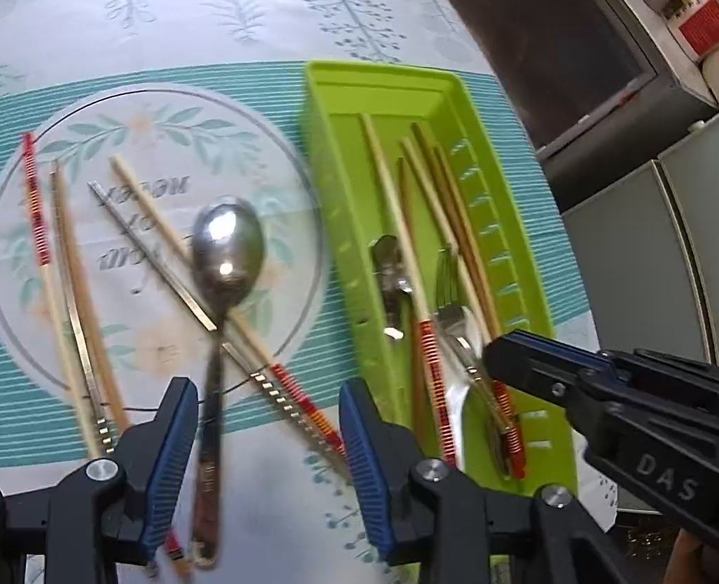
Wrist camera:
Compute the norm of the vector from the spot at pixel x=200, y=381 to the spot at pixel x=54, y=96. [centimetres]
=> 20.5
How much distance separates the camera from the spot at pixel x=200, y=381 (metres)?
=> 0.203
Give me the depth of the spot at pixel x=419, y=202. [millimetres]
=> 281
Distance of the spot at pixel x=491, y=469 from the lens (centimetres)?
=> 25.4
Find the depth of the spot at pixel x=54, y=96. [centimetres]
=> 20.3
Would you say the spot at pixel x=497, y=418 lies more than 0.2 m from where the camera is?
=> yes
